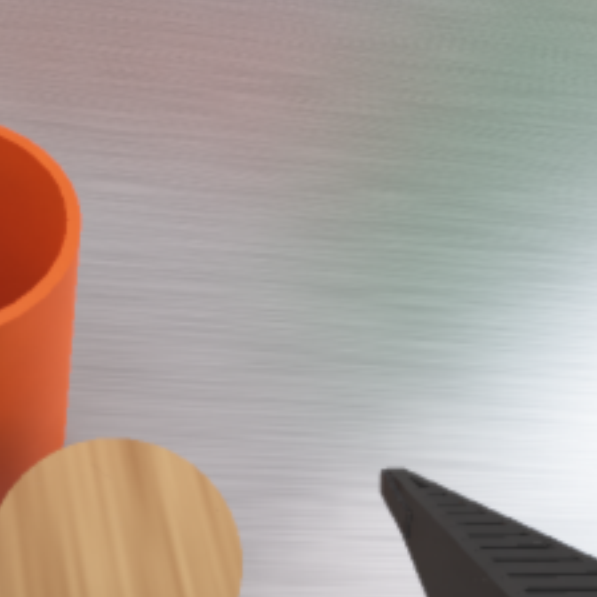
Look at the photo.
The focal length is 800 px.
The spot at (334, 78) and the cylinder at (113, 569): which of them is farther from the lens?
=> the spot at (334, 78)
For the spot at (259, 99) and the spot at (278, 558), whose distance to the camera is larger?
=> the spot at (259, 99)
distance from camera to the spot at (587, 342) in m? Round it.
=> 0.31 m
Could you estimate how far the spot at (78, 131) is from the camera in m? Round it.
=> 0.31 m
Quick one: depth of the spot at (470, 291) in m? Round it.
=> 0.31 m
